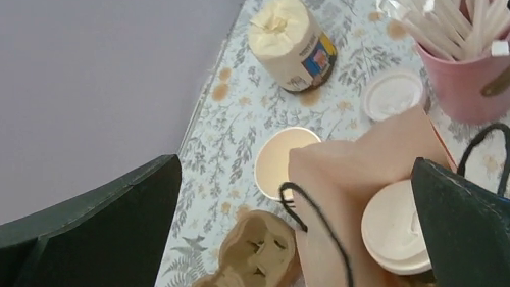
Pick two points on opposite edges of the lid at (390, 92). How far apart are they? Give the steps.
Actual size ≈ 9.0 cm
Endpoints: (362, 101), (422, 83)
Size in pixels = √((422 - 362)² + (101 - 83)²) = 63 px
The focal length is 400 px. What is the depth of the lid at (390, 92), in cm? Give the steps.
Depth = focal length · actual size / size in pixels = 400 · 9.0 / 63 = 57.1 cm
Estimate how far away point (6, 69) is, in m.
0.532
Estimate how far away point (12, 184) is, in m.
0.549
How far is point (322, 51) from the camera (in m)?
0.633
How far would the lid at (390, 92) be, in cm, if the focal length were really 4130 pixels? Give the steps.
Depth = focal length · actual size / size in pixels = 4130 · 9.0 / 63 = 590.0 cm
